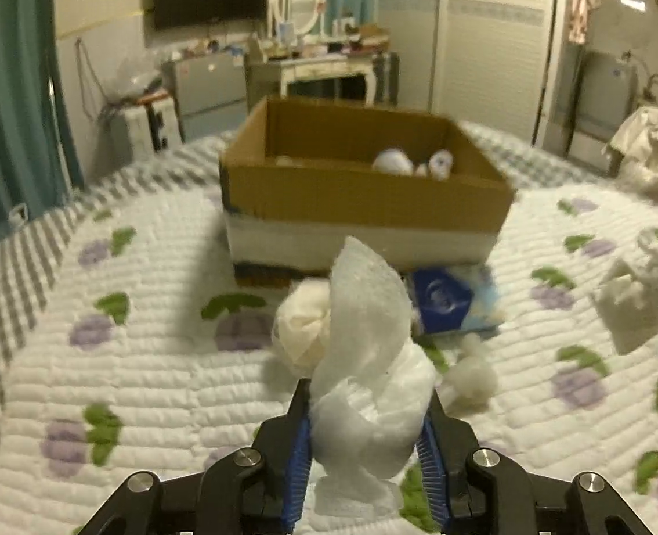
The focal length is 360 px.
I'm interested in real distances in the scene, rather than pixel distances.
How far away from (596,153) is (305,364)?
3.453m

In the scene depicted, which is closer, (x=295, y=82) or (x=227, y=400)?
(x=227, y=400)

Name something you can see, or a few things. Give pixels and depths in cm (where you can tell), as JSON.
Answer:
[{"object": "quilted cloth bedspread", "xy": [146, 373], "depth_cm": 22.7}, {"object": "wall", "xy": [631, 6]}, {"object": "box", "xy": [367, 193], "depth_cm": 23.9}]

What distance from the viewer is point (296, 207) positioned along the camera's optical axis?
0.805 ft

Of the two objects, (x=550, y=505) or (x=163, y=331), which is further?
(x=163, y=331)

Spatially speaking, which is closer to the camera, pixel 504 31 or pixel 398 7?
pixel 504 31

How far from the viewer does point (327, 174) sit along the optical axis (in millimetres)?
230

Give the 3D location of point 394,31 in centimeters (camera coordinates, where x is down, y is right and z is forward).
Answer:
(-186.2, 46.0, 234.0)

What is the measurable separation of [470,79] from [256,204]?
96.54 inches

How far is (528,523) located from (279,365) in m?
0.204

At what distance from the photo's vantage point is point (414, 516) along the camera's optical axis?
0.500ft

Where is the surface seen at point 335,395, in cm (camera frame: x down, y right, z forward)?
(3.4, 0.1, 9.2)

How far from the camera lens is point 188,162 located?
467mm

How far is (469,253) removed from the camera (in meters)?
0.278

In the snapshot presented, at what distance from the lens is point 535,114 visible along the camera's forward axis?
6.147 feet

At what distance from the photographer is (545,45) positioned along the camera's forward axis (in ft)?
5.191

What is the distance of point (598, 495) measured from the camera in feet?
0.155

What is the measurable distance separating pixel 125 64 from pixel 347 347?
204.3cm
